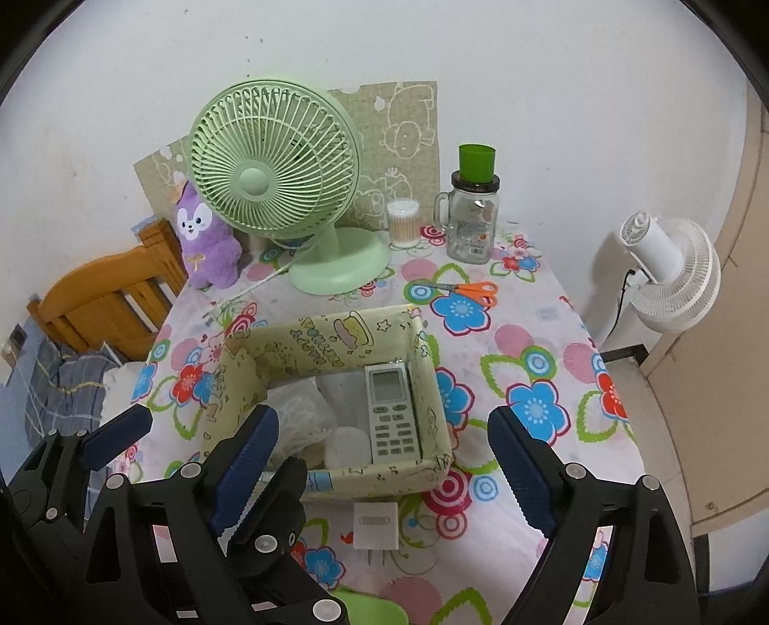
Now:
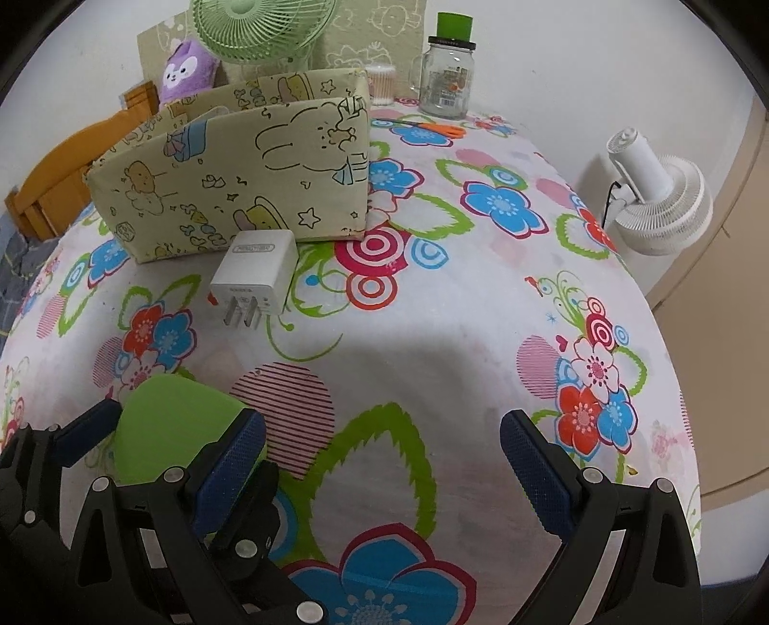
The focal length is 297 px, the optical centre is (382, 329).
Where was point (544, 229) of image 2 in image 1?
[567, 426]
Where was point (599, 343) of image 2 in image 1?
hidden
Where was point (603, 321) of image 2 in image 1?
hidden
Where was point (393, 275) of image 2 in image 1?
[464, 512]
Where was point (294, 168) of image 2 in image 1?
[399, 485]
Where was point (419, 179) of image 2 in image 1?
[471, 398]
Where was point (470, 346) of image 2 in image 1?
[510, 549]
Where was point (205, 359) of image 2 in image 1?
[356, 578]
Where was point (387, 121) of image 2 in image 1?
[424, 287]
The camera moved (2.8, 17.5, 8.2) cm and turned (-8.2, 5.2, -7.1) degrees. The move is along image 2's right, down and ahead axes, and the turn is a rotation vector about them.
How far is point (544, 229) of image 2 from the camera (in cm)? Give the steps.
In image 1: (567, 426)
Lens distortion: too large to triangulate
Depth by eye ~ 21.5 cm
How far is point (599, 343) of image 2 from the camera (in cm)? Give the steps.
In image 1: hidden, so can't triangulate
Depth by eye ~ 15.4 cm
